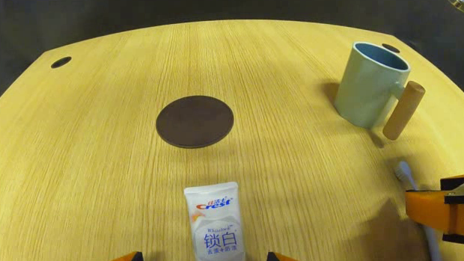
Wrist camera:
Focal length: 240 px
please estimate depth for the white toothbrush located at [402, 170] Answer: 19.5 centimetres
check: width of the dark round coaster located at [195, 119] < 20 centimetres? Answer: yes
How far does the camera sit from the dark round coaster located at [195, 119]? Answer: 28.6 centimetres
